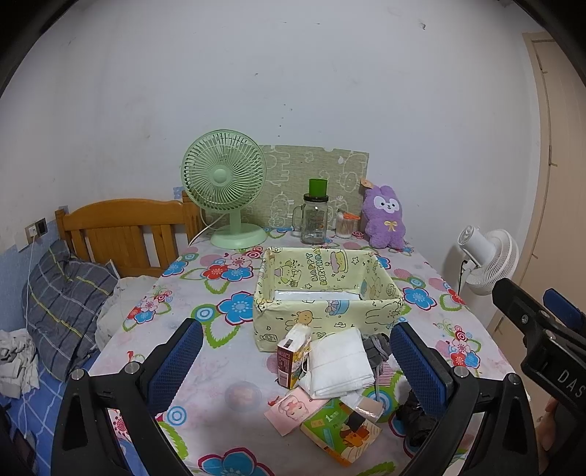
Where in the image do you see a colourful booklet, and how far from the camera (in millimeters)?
(341, 436), 170 millimeters

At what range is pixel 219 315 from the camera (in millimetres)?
368

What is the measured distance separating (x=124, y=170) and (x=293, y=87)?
69.8 cm

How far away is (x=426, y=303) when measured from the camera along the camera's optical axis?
16.11 inches

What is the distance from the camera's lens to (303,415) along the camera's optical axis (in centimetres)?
20.4

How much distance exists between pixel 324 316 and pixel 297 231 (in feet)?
1.671

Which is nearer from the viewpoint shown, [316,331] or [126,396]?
[126,396]

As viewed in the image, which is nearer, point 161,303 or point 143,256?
point 161,303

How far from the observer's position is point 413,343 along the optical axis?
0.283ft

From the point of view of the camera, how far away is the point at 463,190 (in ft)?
2.335

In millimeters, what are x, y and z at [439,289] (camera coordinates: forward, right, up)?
(455, 343, -81)

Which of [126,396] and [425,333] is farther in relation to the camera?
[425,333]

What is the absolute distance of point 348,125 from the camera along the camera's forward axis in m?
0.631

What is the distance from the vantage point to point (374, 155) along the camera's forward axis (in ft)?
2.211

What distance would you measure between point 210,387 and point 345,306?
0.202 metres

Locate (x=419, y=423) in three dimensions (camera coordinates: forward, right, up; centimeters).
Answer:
(16.5, 13.4, -18.1)

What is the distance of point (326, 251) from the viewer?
0.394 m

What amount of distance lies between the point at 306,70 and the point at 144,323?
810 millimetres

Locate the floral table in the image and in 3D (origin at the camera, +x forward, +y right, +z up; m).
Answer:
(220, 366), at (0.273, -0.104, -0.153)
